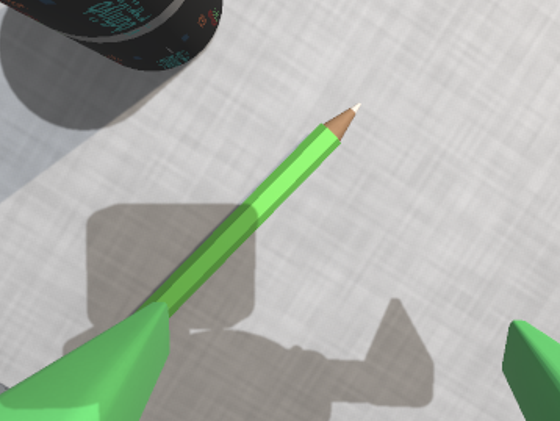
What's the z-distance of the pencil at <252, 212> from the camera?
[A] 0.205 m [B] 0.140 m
A
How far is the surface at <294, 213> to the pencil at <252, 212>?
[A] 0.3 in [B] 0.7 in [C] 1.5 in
B
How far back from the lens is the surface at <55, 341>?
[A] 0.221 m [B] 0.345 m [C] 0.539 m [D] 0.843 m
A
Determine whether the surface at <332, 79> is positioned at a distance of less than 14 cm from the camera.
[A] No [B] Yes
A
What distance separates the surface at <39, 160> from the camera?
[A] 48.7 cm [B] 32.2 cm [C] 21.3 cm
C
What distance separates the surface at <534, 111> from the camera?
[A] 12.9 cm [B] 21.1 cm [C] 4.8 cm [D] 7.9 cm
B
